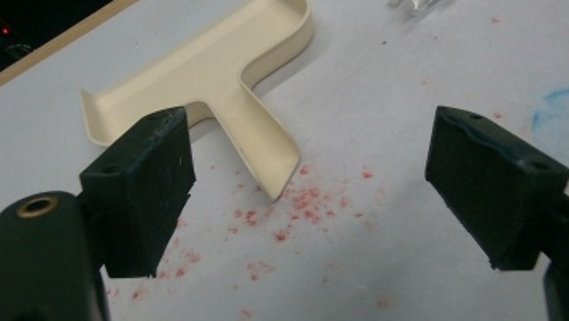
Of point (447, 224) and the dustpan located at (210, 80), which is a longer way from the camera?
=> The dustpan located at (210, 80)
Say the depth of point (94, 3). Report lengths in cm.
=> 154.4 cm
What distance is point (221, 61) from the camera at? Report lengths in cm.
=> 25.9 cm
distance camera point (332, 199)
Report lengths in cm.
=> 16.8 cm
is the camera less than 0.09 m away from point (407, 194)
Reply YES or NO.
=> NO
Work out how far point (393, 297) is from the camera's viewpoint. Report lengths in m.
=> 0.136 m
